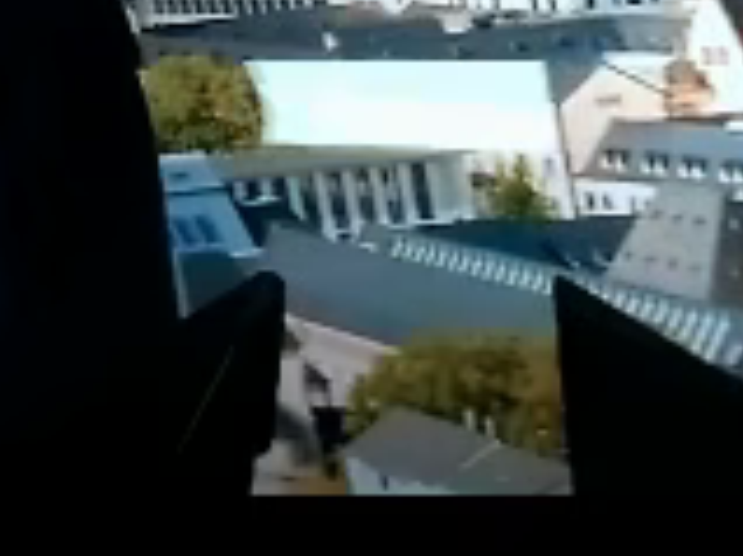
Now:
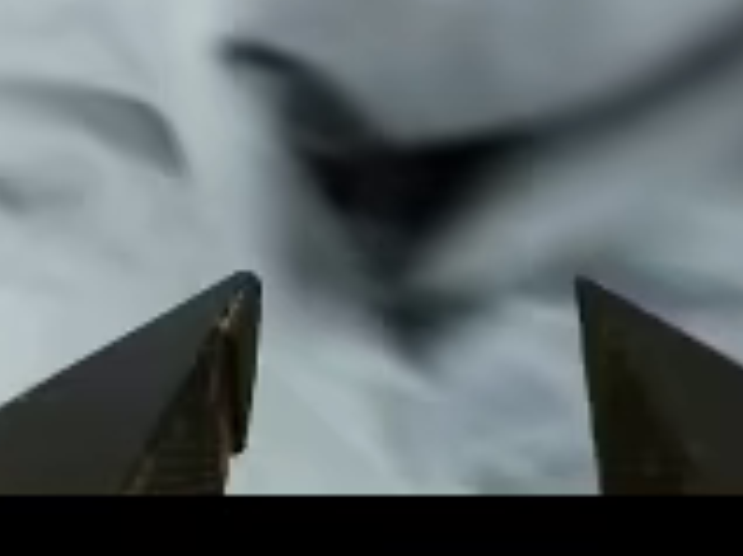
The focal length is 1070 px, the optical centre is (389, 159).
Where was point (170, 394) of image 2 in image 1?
on the gripper
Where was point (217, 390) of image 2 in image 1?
on the gripper
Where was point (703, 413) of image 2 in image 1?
on the gripper
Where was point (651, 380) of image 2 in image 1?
on the gripper
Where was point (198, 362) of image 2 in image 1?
on the gripper
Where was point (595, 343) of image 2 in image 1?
on the gripper
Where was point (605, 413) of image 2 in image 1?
on the gripper
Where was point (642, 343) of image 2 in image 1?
on the gripper
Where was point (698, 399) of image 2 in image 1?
on the gripper
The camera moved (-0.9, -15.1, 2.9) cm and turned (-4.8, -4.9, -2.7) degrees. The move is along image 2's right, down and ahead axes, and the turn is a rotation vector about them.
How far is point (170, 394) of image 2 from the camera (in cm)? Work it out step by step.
In image 1: it moves with the camera, so can't triangulate
Estimated depth ≈ 14.7 cm
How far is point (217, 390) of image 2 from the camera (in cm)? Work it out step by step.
In image 1: it moves with the camera, so can't triangulate
Estimated depth ≈ 17.2 cm
